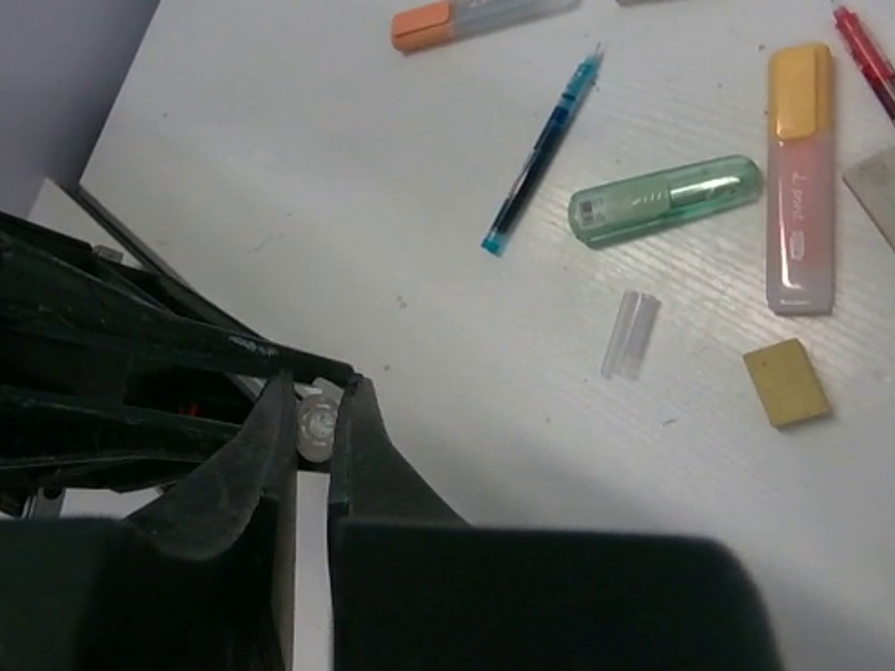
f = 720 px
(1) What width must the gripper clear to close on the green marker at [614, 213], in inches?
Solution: 1
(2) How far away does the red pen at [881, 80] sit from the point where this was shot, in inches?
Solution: 11
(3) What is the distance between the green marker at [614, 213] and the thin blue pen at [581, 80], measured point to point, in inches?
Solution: 3
